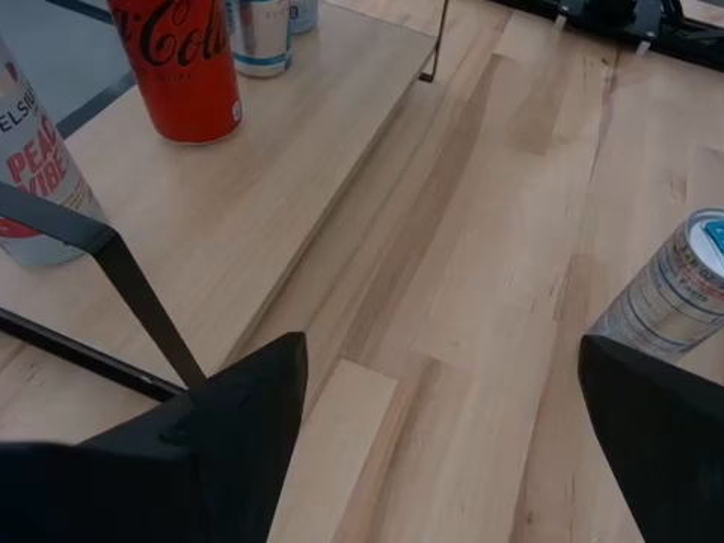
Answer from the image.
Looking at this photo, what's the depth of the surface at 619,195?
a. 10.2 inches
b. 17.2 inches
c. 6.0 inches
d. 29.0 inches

b

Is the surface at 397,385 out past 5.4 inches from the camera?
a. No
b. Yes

b

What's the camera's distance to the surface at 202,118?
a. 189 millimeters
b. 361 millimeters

b

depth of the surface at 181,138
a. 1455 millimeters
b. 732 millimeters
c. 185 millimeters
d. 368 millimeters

d

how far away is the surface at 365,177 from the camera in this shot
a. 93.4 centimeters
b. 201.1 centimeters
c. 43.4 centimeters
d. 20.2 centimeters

c

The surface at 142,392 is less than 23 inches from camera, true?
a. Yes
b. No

a

